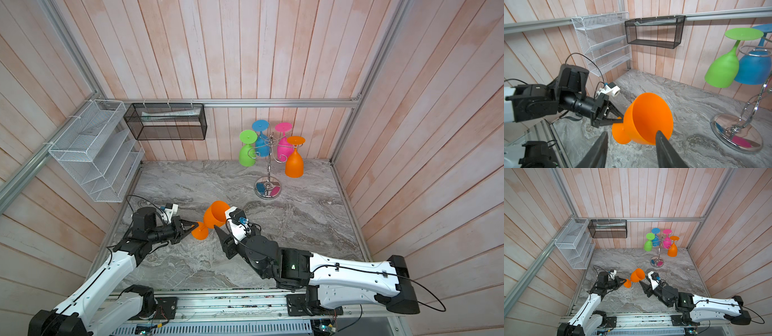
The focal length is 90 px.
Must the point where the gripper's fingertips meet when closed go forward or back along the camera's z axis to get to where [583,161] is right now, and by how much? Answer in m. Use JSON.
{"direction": "back", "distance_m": 0.032}

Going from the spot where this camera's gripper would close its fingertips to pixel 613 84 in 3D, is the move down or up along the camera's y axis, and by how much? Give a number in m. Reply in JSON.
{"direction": "up", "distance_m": 0.041}

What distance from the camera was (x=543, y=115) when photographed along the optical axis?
0.740ft

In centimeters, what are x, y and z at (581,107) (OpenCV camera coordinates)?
(-14.4, 6.6, 26.7)

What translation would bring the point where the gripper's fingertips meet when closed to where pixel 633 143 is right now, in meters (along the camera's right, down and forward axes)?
(0.012, 0.189, 0.297)

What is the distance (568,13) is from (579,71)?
1.441 ft

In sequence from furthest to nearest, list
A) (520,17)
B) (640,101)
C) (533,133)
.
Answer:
(533,133) → (520,17) → (640,101)

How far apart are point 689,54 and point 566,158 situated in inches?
31.36

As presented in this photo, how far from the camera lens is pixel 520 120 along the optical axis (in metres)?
0.202

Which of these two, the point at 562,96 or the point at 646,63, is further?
the point at 646,63

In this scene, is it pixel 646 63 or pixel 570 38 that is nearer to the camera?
pixel 570 38

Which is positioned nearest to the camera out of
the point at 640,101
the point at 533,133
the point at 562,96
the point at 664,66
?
the point at 640,101

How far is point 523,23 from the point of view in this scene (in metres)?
0.378

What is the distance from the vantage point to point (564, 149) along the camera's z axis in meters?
0.404

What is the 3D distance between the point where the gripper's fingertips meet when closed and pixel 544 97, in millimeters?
233

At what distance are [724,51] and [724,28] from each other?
0.106 m

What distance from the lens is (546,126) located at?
509mm

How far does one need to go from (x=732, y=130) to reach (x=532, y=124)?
95.4 centimetres

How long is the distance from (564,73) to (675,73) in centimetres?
67.7

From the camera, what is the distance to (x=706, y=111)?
0.467m

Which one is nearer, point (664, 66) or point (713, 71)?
point (713, 71)

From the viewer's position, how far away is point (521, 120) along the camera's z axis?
20.4 cm

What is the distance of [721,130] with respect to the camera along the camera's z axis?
1.223ft

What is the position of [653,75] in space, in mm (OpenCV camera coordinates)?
(187, -54, 783)

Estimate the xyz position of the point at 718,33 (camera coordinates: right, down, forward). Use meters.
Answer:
(0.436, -0.226, 0.467)

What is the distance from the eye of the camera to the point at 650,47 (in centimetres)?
73.2

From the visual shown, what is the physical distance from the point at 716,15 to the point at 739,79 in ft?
0.908
